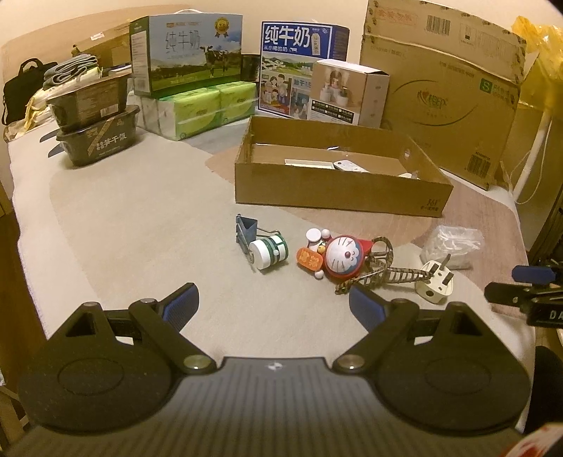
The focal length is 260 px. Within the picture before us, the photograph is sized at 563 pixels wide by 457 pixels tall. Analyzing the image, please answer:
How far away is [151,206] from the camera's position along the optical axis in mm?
356

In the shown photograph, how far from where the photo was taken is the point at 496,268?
0.968 ft

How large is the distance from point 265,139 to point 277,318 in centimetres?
38.8

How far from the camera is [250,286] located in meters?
0.266

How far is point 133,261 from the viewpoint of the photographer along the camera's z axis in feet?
0.901

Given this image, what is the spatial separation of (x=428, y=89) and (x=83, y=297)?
721 mm

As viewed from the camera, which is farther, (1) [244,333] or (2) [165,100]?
(2) [165,100]

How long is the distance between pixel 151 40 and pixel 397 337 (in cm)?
61.5

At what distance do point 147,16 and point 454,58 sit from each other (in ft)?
2.155

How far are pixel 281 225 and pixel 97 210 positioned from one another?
0.932 feet

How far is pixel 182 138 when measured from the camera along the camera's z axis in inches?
21.35

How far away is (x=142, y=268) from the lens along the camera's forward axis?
10.59 inches

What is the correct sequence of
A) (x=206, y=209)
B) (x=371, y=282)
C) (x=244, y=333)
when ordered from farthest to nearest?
(x=206, y=209)
(x=371, y=282)
(x=244, y=333)

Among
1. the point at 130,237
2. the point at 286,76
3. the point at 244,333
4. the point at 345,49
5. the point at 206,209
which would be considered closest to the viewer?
the point at 244,333

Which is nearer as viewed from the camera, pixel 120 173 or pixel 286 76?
pixel 120 173

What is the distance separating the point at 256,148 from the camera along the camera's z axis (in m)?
0.515

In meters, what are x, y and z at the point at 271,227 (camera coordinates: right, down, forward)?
(-0.004, 0.007, 0.339)

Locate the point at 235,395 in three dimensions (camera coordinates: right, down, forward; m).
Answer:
(-0.009, 0.038, 0.048)

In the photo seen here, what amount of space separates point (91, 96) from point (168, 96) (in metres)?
0.184

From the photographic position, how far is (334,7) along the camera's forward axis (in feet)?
3.057

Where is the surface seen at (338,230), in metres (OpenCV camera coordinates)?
(0.085, 0.010, 0.342)

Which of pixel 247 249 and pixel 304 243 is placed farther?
pixel 304 243

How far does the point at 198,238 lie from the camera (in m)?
0.314
